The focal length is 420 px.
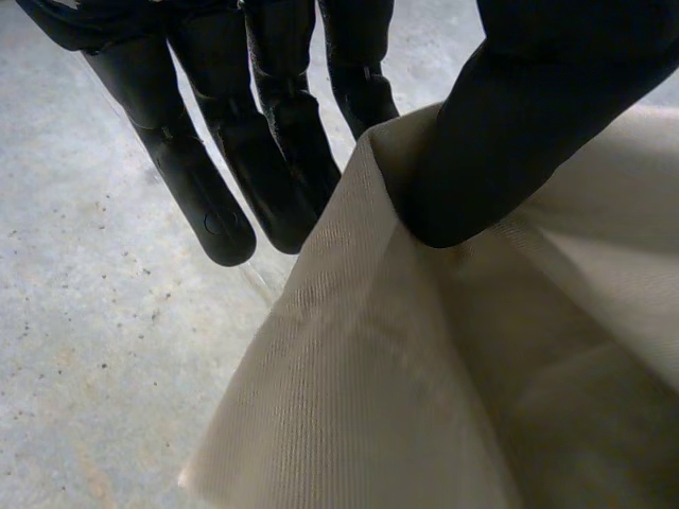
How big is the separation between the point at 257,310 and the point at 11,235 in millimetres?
457

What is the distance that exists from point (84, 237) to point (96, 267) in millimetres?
70

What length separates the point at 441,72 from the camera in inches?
38.37

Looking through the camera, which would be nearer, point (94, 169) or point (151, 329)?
point (151, 329)

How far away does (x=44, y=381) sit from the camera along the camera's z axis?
620 millimetres

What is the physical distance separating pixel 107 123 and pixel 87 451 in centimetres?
64.7

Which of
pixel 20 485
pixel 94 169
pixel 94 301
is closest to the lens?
pixel 20 485

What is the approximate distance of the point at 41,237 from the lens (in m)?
0.734

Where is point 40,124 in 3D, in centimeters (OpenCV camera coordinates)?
(-62.1, -27.7, 85.6)

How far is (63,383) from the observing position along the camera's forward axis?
621mm

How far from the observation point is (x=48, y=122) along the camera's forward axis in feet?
2.819

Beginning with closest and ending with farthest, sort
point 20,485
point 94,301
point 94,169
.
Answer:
1. point 20,485
2. point 94,301
3. point 94,169

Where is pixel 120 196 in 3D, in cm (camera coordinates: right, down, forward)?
(-42.2, -11.8, 79.3)

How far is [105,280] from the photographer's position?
0.708 meters

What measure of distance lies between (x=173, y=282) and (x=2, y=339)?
0.263m

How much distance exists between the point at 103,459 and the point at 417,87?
0.915 m

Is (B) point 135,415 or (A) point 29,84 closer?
(B) point 135,415

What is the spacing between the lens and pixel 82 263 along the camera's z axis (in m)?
0.718

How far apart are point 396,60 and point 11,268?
2.927 ft

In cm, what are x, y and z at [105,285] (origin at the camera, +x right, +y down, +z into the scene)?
(-40.0, 4.7, 70.4)

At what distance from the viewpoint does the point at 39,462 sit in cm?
56.9

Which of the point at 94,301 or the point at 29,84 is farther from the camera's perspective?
the point at 29,84

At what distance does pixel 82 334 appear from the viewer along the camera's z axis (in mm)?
660
